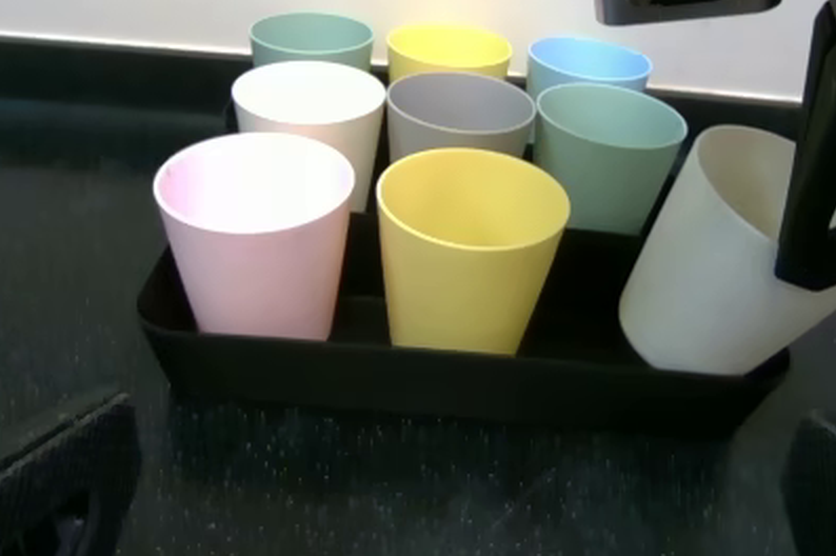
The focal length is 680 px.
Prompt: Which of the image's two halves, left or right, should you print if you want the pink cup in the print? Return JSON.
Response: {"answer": "left"}

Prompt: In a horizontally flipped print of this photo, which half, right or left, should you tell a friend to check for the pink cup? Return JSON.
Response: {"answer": "right"}

